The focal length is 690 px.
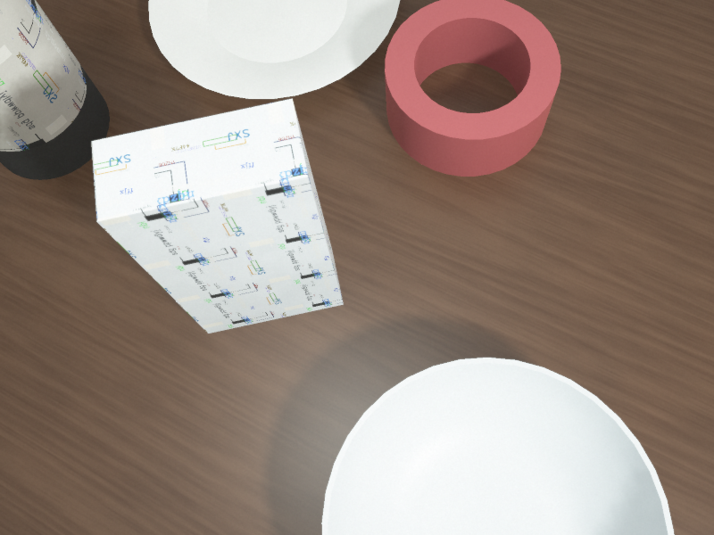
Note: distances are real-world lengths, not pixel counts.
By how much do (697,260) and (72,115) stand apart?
0.423 meters

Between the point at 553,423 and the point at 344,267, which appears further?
the point at 344,267

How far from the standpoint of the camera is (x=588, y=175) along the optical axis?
18.53 inches

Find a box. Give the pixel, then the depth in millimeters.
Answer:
[221,215], 303 millimeters

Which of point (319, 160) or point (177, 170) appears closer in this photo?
point (177, 170)

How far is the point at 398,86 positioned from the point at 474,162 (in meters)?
0.071

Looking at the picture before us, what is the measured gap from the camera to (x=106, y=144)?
0.299 meters

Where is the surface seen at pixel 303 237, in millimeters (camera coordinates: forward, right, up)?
(341, -27, 15)

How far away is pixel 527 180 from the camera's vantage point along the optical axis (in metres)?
0.472

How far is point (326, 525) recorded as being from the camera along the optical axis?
1.165ft

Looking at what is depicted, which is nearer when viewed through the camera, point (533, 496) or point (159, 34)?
point (533, 496)

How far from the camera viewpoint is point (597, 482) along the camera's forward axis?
382mm

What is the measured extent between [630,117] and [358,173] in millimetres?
196

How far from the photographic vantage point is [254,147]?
29.3 cm

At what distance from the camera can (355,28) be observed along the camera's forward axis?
1.693 ft

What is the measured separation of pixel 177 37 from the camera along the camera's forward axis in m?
0.520

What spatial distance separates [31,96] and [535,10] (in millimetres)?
363

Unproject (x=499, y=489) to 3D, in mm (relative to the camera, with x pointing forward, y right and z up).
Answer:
(398, 82, -129)
